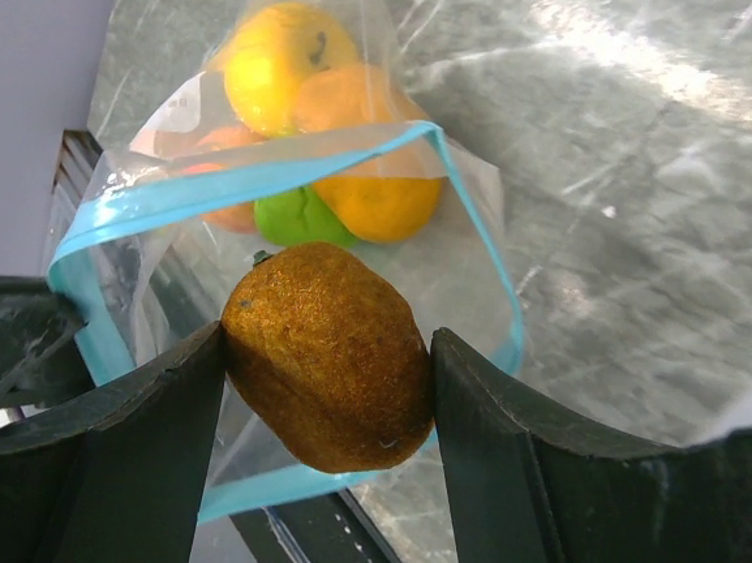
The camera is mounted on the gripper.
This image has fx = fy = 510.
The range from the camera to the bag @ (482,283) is 11 inches.
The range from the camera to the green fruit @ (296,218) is 11 inches.
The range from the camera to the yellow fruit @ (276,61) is 11 inches.
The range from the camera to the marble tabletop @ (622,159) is 9 inches.
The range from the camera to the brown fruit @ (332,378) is 5 inches.
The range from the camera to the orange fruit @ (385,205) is 10 inches.
